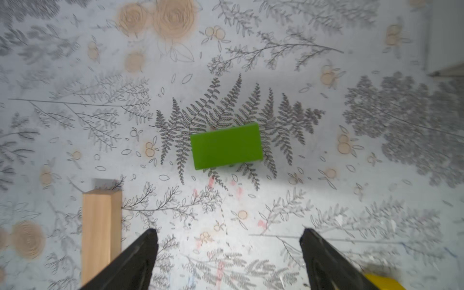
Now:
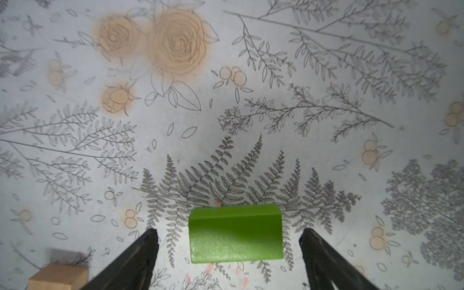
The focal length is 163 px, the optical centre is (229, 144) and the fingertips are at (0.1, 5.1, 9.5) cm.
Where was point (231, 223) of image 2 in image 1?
[221, 135]
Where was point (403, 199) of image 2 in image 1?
[360, 109]
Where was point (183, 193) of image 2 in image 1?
[186, 125]
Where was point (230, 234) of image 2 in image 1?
[221, 145]
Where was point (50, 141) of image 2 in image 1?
[91, 98]
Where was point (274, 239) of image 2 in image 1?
[254, 143]
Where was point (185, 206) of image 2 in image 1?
[189, 134]
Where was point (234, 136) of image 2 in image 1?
[220, 77]
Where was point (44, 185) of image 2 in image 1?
[88, 131]
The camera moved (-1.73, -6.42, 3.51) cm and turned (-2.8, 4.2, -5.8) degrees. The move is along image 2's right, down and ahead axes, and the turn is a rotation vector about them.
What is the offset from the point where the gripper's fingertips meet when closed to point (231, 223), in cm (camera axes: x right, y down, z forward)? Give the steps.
Same point in image 1: (221, 135)
Lens distortion: small
Without the rotation = (221, 135) rotated by (2.8, -4.2, 5.8) degrees = (210, 126)
Shift in y = 126 − 223 = -97 px
Pixels from centre = 126 − 144 = -18 px
Depth = (focal length × move down − pixels from centre × move ahead) / shift = (163 × (-6.42) − (-18) × 3.51) / (-97) = (-1046.46 − (-63.18)) / (-97) = -983.28 / (-97) = 10.1 cm
Right of the camera ≈ 0.1 cm
Down from the camera ≈ 4.6 cm
Offset = (right, down, depth) − fingertips = (0.1, 4.6, 10.1) − (0.1, 5.1, 9.5) = (0.0, -0.5, 0.6) cm
Between the fingers? maybe
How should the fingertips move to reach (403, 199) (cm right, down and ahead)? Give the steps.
Same point in image 1: (360, 109)
Lens distortion: small
Without the rotation = (360, 109) rotated by (2.8, -4.2, 5.8) degrees = (346, 115)
Shift in y = 115 − 199 = -84 px
Pixels from centre = 115 − 144 = -29 px
Depth = (focal length × move down − pixels from centre × move ahead) / shift = (163 × (-6.42) − (-29) × 3.51) / (-84) = (-1046.46 − (-101.79)) / (-84) = -944.67 / (-84) = 11.2 cm
Right of the camera ≈ 12.0 cm
Down from the camera ≈ 3.6 cm
Offset = (right, down, depth) − fingertips = (12.0, 3.6, 11.2) − (0.1, 5.1, 9.5) = (11.9, -1.5, 1.7) cm
Between the fingers? no
